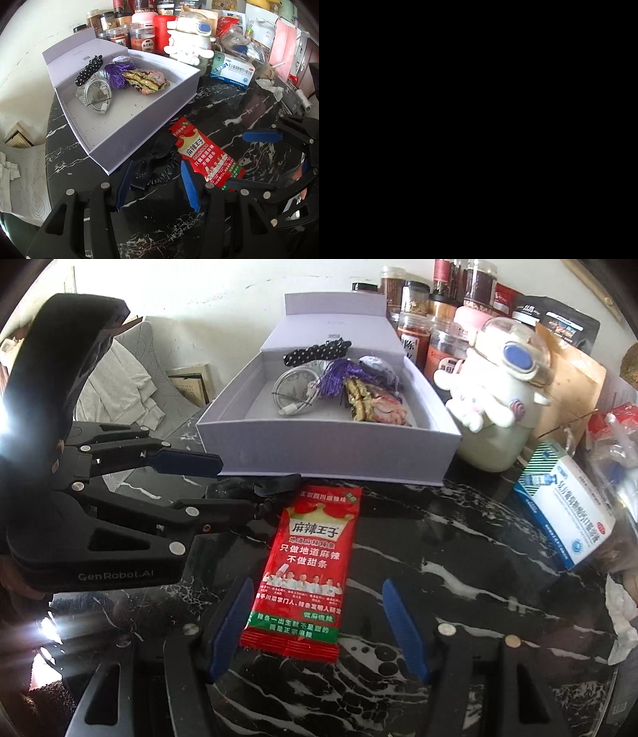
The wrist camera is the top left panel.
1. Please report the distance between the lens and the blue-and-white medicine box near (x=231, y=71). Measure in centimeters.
26.0
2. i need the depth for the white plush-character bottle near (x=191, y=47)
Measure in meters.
0.199
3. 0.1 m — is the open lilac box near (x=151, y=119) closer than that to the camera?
no
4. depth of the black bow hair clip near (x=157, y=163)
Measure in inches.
5.9
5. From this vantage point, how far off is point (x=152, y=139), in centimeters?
18.4
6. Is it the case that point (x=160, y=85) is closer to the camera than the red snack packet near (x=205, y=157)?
no
